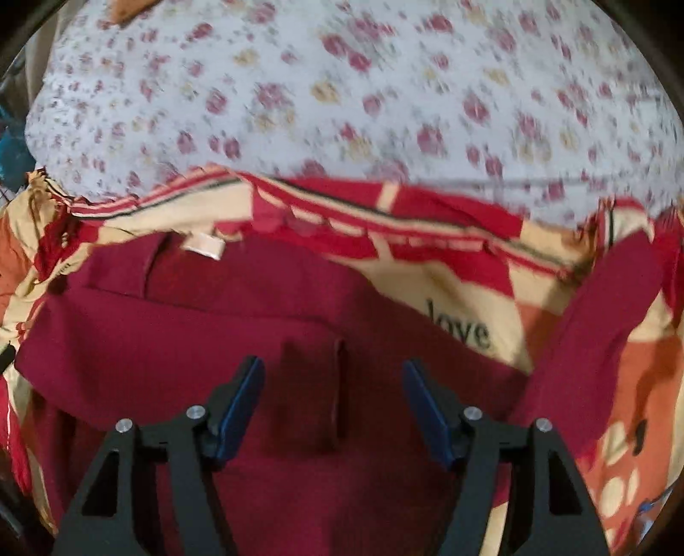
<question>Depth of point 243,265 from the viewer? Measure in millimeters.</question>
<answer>About 200 mm</answer>
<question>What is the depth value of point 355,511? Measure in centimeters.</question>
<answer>About 9.5 cm</answer>
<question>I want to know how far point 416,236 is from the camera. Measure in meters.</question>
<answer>About 0.212 m</answer>
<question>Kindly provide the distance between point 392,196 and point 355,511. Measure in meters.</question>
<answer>About 0.226 m</answer>
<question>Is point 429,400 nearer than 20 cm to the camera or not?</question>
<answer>Yes</answer>
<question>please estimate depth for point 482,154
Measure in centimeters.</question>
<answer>About 18.8 cm</answer>
